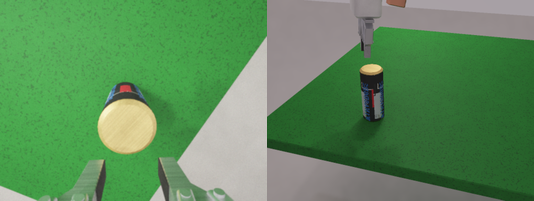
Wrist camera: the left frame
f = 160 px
Input: Can you tell how far pixel (89, 116) is from the camera?
(1) 18.6 cm (2) 27.5 cm (3) 12.5 cm (4) 8.5 cm
Output: (2) 27.5 cm
Input: Relative to the camera, is the can near (127, 120) farther off than pixel (232, 51)?
(1) Yes (2) No
Output: (2) No
Input: So how far away from us is pixel (136, 159) in this picture?
(1) 59.1 cm (2) 15.2 cm (3) 30.0 cm
Output: (3) 30.0 cm
Input: How far into the scene is pixel (23, 91), counting from the camera?
(1) 13.6 cm (2) 7.2 cm (3) 25.8 cm (4) 3.8 cm
Output: (3) 25.8 cm
Input: Which has the larger depth value, pixel (46, 125) or pixel (238, 107)?
(1) pixel (238, 107) (2) pixel (46, 125)
Output: (1) pixel (238, 107)
Input: the depth at pixel (117, 65)?
(1) 25.8 cm (2) 50.8 cm
Output: (1) 25.8 cm
